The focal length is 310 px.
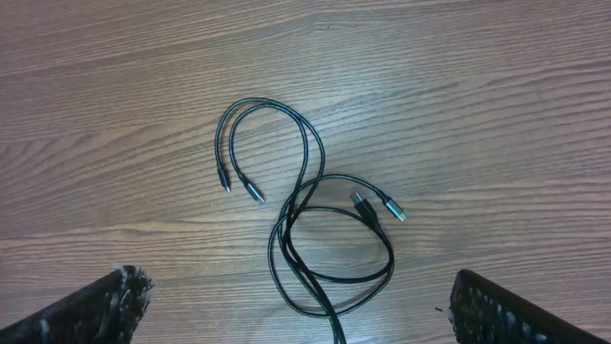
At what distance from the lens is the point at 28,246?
401 mm

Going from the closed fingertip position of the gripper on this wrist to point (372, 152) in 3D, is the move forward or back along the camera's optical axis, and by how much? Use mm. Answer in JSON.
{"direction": "forward", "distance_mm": 261}

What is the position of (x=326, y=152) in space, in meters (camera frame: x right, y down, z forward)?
(0.028, -0.021, 0.361)

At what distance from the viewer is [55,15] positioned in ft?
1.277

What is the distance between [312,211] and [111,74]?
303 mm

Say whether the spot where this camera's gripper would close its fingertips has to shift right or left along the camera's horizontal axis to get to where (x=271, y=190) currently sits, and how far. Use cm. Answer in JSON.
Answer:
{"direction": "left", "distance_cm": 3.7}

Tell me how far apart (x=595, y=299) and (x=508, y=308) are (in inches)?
15.68

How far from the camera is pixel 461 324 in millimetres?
89

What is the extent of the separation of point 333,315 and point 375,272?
72 millimetres

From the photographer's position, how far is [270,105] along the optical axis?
365 mm

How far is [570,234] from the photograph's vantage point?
13.31 inches

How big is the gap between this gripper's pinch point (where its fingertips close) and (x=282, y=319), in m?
0.313

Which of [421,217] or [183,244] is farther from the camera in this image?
[183,244]

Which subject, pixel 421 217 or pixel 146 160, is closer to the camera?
pixel 421 217

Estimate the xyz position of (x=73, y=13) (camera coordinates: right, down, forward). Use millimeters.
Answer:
(-290, -197, 387)

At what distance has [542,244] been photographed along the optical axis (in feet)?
1.119

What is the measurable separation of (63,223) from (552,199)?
23.14 inches

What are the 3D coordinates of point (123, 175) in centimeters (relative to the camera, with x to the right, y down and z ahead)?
(-22.4, 0.6, 38.6)

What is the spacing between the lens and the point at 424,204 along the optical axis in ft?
1.156

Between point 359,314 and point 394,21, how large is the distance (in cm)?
34.1

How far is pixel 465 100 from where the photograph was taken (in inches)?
13.57

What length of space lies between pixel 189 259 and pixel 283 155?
0.173 m

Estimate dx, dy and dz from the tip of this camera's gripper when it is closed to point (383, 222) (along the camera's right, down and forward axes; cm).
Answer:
(9.3, 2.5, 26.3)

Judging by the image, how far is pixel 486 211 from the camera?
34.6 cm
